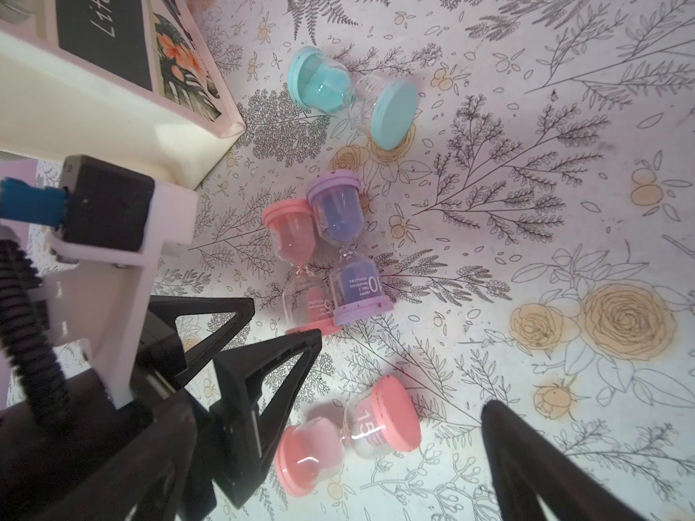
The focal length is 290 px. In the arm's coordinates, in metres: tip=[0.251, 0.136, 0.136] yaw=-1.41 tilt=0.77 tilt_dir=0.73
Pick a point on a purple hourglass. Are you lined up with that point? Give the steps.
Purple hourglass: pixel (360, 299)
Going straight down, the gripper lands at: (421, 360)
Error right in the picture ≈ -0.030 m
Error up in the picture ≈ 0.039 m
Picture right, in the arm's axes = (cos(yaw), sin(yaw)) = (cos(-1.41), sin(-1.41)) = (0.160, -0.987)
Picture up, in the arm's axes = (-sin(yaw), cos(yaw)) = (0.987, 0.160)
Move = error right × picture right + error up × picture up = -0.030 × (0.160, -0.987) + 0.039 × (0.987, 0.160) = (0.034, 0.036) m
Target = tip + move = (0.251, 0.136) + (0.034, 0.036) = (0.285, 0.172) m
Length of the move = √(0.034² + 0.036²) = 0.050 m
Lined up (within 0.02 m)? 0.050 ≥ 0.02, so no
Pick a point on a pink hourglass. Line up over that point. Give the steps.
Pink hourglass: pixel (287, 218)
Going straight down, the gripper lands at: (421, 360)
Error right in the picture ≈ -0.092 m
Error up in the picture ≈ 0.099 m
Picture right, in the arm's axes = (cos(yaw), sin(yaw)) = (cos(-1.41), sin(-1.41)) = (0.160, -0.987)
Picture up, in the arm's axes = (-sin(yaw), cos(yaw)) = (0.987, 0.160)
Move = error right × picture right + error up × picture up = -0.092 × (0.160, -0.987) + 0.099 × (0.987, 0.160) = (0.083, 0.107) m
Target = tip + move = (0.251, 0.136) + (0.083, 0.107) = (0.334, 0.243) m
Length of the move = √(0.083² + 0.107²) = 0.135 m
Lined up already (within 0.02 m)? 0.135 ≥ 0.02, so no
